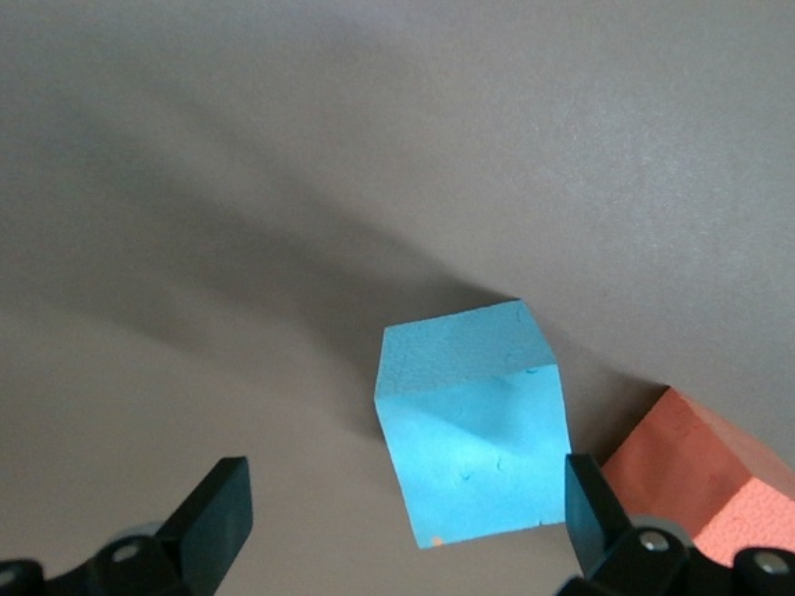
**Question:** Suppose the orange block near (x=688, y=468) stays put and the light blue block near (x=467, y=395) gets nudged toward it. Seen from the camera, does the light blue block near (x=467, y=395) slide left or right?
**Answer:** right

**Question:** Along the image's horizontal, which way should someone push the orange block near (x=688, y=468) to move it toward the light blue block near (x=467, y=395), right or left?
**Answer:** left

